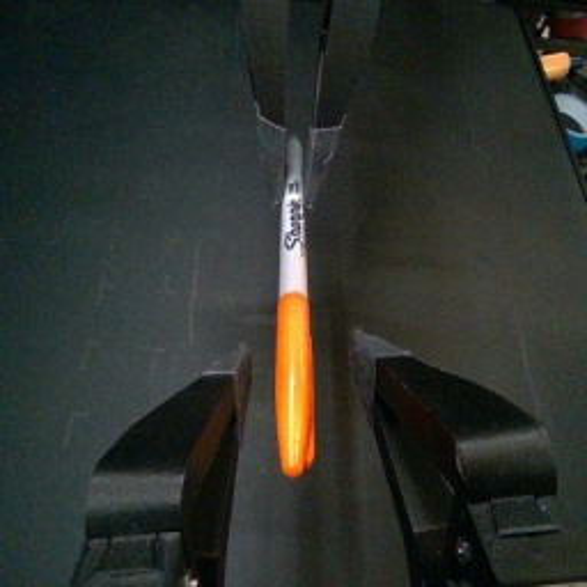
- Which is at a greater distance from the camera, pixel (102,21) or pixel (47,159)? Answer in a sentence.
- Of the two, pixel (102,21) and pixel (47,159), the farther is pixel (102,21).
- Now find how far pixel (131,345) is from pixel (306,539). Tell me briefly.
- As the crow flies, pixel (306,539) to pixel (131,345) is 6.6 inches.
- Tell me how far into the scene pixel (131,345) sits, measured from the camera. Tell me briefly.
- The distance from the camera to pixel (131,345) is 10.9 inches.
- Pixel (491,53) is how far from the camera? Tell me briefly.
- The scene depth at pixel (491,53) is 17.4 inches.
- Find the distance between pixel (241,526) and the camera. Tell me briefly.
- In camera coordinates, pixel (241,526) has a depth of 9.4 inches.
